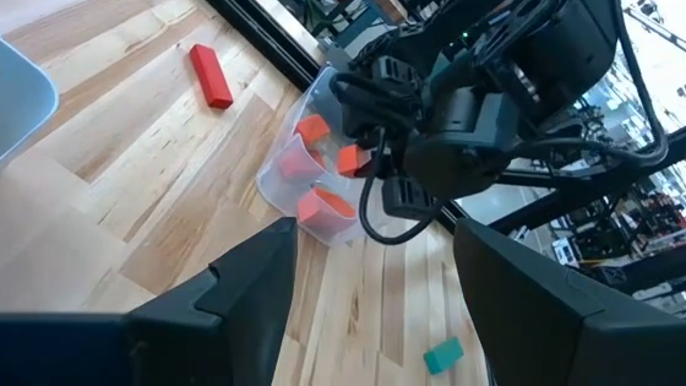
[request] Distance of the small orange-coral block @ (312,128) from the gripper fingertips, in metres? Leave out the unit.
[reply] 0.390
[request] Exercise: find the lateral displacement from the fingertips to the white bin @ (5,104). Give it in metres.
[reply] 0.205 left
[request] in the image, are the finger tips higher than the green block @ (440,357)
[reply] yes
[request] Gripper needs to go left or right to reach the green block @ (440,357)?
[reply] right
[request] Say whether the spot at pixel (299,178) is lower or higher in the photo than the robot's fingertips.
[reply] higher
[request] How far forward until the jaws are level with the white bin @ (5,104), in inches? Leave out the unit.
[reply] 4.9
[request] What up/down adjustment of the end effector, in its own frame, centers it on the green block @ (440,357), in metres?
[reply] 0.318 down
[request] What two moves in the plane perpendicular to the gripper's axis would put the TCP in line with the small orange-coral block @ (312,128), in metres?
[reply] 0.053 left, 0.064 down
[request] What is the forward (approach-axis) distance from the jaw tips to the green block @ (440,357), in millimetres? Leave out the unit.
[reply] 272
